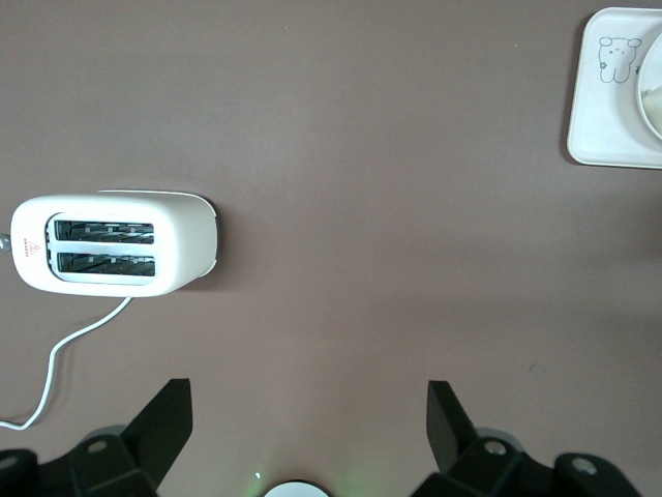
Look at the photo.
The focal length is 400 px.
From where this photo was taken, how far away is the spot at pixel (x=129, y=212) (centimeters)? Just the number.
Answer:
49
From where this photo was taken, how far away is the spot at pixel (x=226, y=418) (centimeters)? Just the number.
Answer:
71
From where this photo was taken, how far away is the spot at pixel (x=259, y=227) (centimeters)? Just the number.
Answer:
65
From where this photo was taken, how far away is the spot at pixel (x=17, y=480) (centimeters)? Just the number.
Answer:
9
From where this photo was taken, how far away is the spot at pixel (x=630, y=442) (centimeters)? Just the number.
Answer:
69
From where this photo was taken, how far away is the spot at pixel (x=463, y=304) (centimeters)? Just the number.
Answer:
66
